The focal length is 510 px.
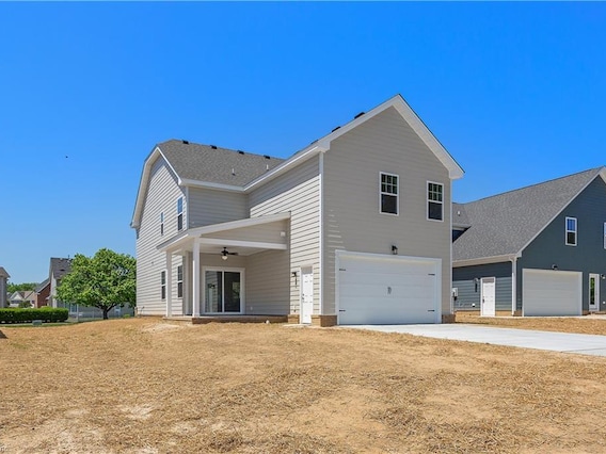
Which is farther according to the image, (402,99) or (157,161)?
(157,161)

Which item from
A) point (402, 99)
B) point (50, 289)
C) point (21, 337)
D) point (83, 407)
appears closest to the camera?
point (83, 407)

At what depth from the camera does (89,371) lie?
9.06 metres

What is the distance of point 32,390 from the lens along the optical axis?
7.34 meters

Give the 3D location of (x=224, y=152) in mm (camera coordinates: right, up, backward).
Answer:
(-3737, 3537, -24521)

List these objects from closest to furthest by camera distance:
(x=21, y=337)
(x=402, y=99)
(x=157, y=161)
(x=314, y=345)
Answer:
(x=314, y=345), (x=21, y=337), (x=402, y=99), (x=157, y=161)

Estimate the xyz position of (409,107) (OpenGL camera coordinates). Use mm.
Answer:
(3751, 4242, -18035)

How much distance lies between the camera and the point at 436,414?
5.71 metres

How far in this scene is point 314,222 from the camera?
16465mm

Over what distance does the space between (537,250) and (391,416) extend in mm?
22668

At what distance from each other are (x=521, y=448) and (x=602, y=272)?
2733cm

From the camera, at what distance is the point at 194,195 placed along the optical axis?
2100 centimetres

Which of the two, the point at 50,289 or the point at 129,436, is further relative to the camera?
the point at 50,289

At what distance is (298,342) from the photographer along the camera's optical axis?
1111cm

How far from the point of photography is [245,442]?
5126mm

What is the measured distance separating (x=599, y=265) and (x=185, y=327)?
23430 mm

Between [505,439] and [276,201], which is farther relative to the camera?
[276,201]

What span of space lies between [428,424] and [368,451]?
87 centimetres

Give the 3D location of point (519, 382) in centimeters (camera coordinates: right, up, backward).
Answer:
(291, -209, -684)

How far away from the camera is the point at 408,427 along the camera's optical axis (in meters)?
5.37

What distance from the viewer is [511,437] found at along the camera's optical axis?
16.5ft

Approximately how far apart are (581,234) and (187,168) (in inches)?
823

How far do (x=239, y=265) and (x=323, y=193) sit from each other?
648 centimetres
